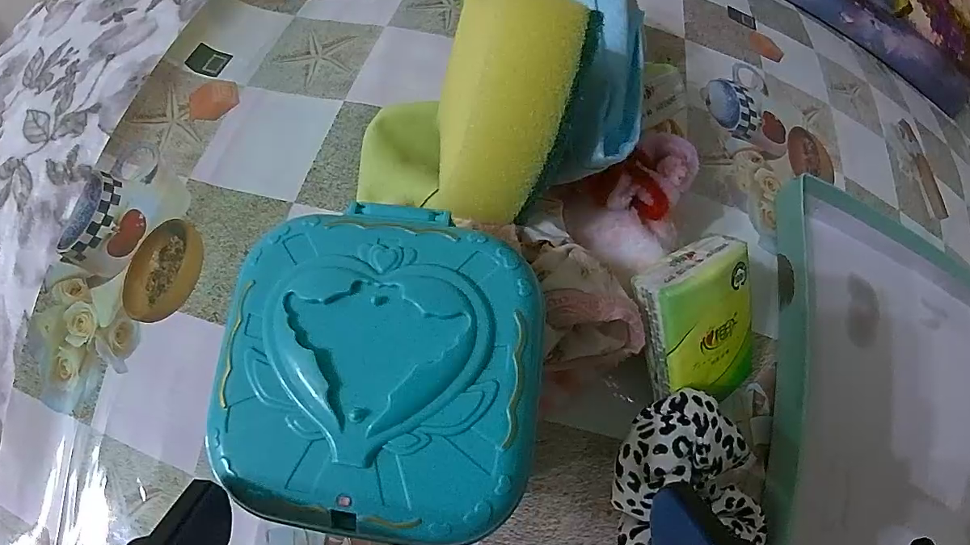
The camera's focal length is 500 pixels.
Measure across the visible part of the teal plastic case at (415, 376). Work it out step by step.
Physical size ≈ 7.9 cm
Opposite edges: (222, 344), (537, 397)
Size in the image = √((537 − 222)² + (397 − 344)²) = 319 px
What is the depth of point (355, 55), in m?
0.247
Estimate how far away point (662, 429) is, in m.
0.162
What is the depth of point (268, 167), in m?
0.227
